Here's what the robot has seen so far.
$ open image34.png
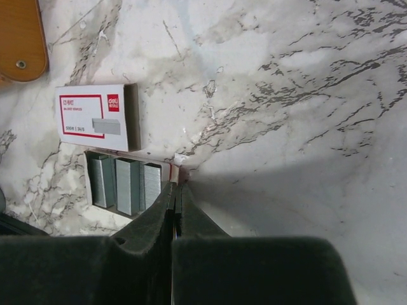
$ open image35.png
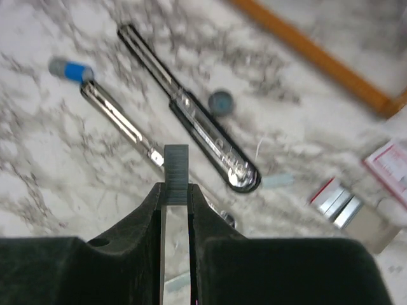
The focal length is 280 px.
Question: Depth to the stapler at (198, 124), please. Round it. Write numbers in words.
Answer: Thirty-four centimetres.

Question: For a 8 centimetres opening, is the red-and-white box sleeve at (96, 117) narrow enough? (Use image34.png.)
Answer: Yes.

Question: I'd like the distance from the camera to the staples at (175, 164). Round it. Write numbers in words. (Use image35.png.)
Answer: Fifteen centimetres.

